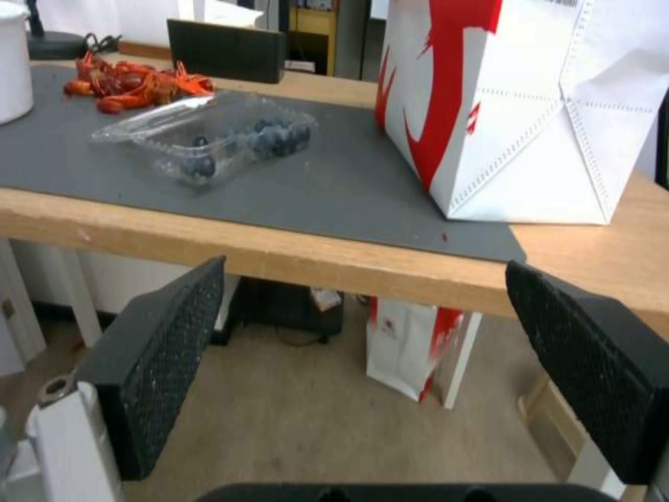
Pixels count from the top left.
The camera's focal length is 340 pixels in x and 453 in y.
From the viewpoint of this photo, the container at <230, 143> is 35 centimeters away.
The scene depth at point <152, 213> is 30 centimeters.
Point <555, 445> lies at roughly 112 centimeters from the camera.
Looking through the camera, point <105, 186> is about 33 centimeters away.
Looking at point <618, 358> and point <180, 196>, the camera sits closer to point <618, 358>.
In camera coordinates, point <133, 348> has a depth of 7 centimeters.
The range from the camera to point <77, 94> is 53 centimeters.
